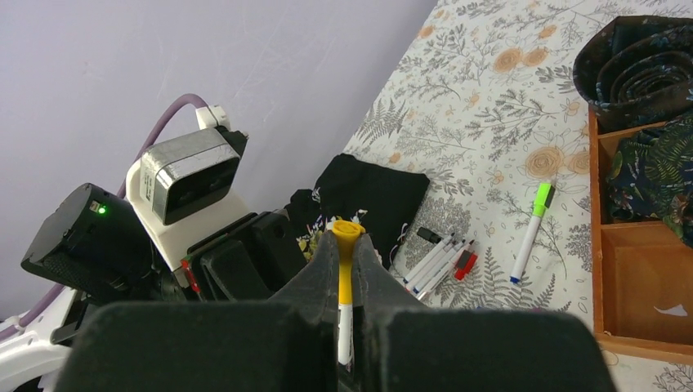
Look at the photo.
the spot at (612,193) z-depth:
27.8 cm
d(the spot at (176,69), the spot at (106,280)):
44.2 cm
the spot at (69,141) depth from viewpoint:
53.1 cm
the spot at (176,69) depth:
56.3 cm
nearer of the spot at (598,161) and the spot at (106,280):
The spot at (106,280)
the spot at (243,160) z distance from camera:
66.6 cm
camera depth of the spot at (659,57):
30.0 cm
